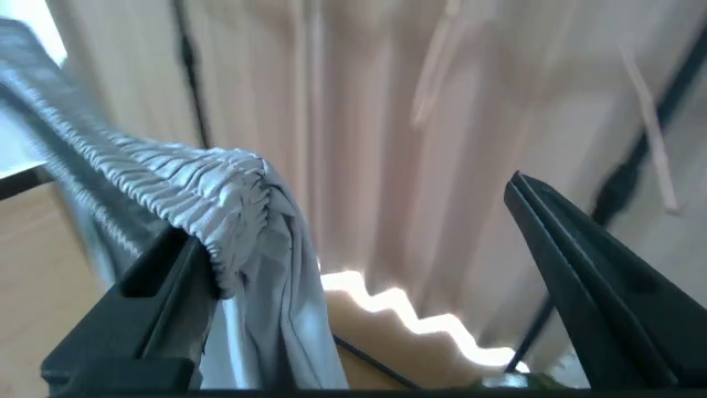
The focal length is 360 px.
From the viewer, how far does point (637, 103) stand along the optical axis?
22.74 inches

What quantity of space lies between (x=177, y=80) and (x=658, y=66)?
41.44 inches

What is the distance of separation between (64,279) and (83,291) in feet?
0.316

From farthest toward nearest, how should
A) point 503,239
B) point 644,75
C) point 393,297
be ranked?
point 393,297 → point 503,239 → point 644,75

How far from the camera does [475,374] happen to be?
942 millimetres

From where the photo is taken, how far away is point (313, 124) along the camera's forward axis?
85.4cm

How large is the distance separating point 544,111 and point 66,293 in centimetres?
139.7

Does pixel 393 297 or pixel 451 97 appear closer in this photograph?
pixel 451 97

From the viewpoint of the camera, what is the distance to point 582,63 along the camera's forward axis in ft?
1.888

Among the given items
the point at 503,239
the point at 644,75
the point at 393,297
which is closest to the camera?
the point at 644,75

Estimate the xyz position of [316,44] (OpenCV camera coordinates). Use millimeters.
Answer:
(-71, -317, 735)

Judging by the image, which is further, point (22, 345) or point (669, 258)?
point (22, 345)

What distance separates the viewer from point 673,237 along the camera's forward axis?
672 millimetres

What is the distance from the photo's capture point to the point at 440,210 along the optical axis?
85.0cm

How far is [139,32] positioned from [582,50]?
1.016 m

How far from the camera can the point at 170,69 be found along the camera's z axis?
97.2 centimetres

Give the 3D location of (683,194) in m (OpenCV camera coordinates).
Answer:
(0.583, -0.010, 0.625)

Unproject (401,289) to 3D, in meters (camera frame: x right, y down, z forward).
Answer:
(0.151, 0.270, 1.085)

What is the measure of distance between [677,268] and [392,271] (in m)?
0.635

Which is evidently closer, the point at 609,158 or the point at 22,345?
the point at 609,158

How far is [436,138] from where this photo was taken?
0.761 m

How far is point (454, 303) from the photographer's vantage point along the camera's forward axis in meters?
1.005

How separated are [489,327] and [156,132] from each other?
1.178 metres
